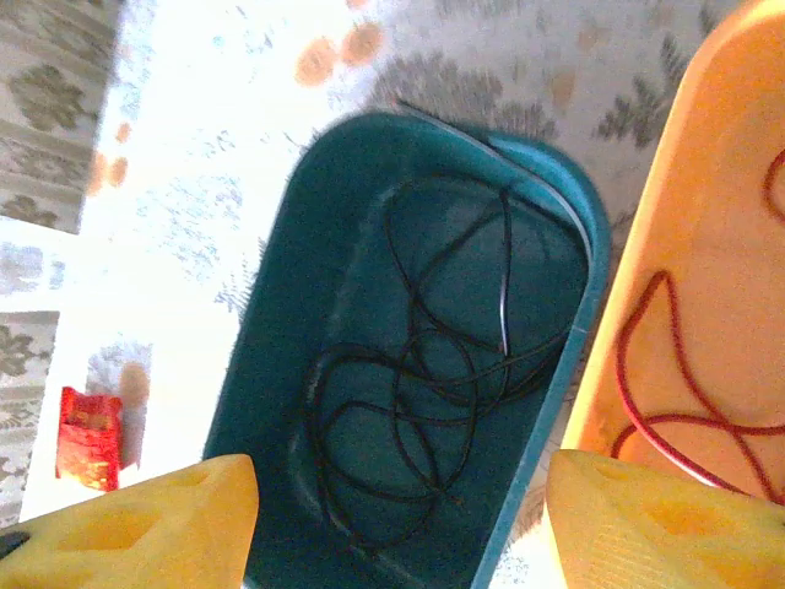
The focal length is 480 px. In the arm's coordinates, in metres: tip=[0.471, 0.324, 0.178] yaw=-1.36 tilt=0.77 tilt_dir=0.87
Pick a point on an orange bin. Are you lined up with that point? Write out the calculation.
Orange bin: at (709, 220)
Going straight down, the gripper lands at: (533, 423)
Offset right in the picture ≈ 0.064 m
Offset up in the picture ≈ 0.081 m
Picture right, in the arm's axes = (cos(yaw), sin(yaw)) = (cos(-1.36), sin(-1.36)) = (0.209, -0.978)
Picture up, in the arm's axes = (-sin(yaw), cos(yaw)) = (0.978, 0.209)
Move = offset right × picture right + offset up × picture up = 0.064 × (0.209, -0.978) + 0.081 × (0.978, 0.209) = (0.093, -0.046) m
Target = tip + move = (0.471, 0.324) + (0.093, -0.046) = (0.564, 0.278) m
Distance to move = √(0.093² + (-0.046)²) = 0.104 m
Lined up (within 0.02 m)? 0.104 ≥ 0.02, so no
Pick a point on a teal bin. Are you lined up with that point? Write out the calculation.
Teal bin: at (328, 288)
Going straight down, the gripper lands at: (533, 423)
Offset right in the picture ≈ -0.135 m
Offset up in the picture ≈ 0.069 m
Picture right, in the arm's axes = (cos(yaw), sin(yaw)) = (cos(-1.36), sin(-1.36)) = (0.209, -0.978)
Picture up, in the arm's axes = (-sin(yaw), cos(yaw)) = (0.978, 0.209)
Move = offset right × picture right + offset up × picture up = -0.135 × (0.209, -0.978) + 0.069 × (0.978, 0.209) = (0.039, 0.146) m
Target = tip + move = (0.471, 0.324) + (0.039, 0.146) = (0.510, 0.470) m
Distance to move = √(0.039² + 0.146²) = 0.151 m
Lined up (within 0.02 m)? 0.151 ≥ 0.02, so no
